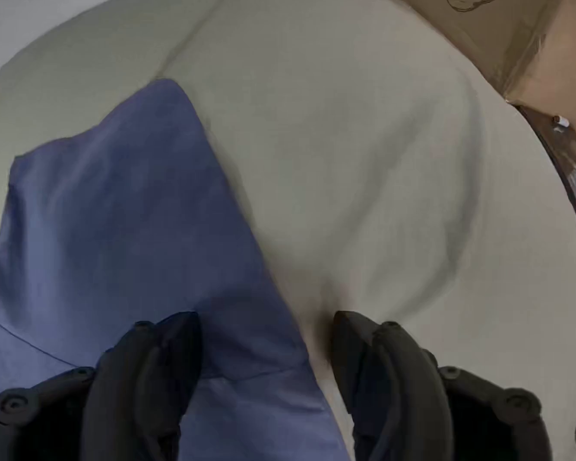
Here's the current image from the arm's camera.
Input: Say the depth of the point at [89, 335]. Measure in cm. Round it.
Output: 9 cm.
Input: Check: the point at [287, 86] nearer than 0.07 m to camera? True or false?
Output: False.
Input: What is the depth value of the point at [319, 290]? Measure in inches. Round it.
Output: 4 in.
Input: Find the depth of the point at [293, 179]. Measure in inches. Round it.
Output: 5 in.
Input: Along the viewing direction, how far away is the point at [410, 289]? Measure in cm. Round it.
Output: 11 cm.
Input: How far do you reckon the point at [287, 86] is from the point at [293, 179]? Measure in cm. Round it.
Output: 8 cm.
